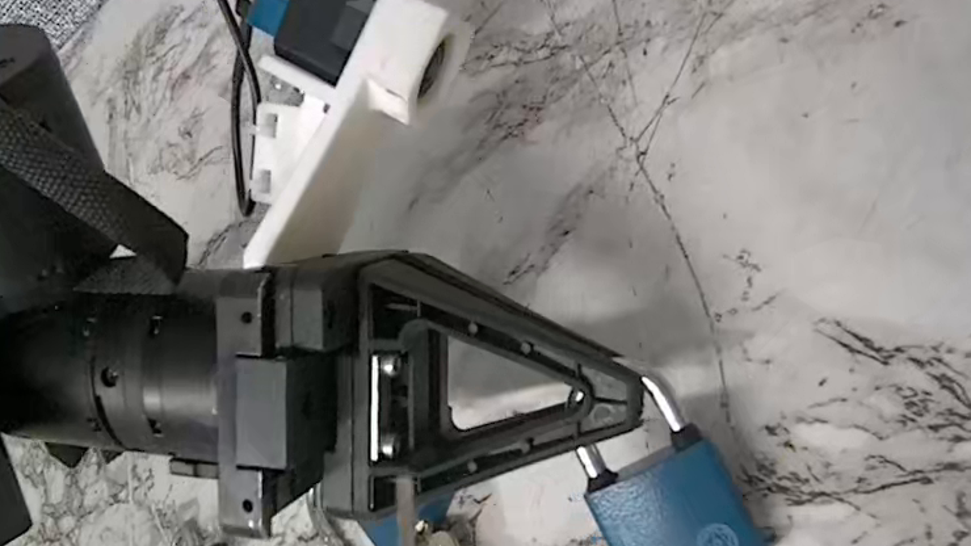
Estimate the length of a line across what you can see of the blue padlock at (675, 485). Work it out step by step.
Actual size ≈ 3.7 cm
Edges: (598, 526), (724, 461)
Apparent size = √((724 - 598)² + (526 - 461)²) = 142 px
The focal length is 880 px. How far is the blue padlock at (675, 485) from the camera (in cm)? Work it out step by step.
Distance from the camera = focal length · actual size / apparent size = 880 · 3.7 / 142 = 22.9 cm
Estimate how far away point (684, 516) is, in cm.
22.8
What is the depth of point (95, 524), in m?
0.536
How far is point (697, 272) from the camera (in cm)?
26.4
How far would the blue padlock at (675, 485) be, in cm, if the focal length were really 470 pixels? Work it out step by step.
Distance from the camera = focal length · actual size / apparent size = 470 · 3.7 / 142 = 12.2 cm
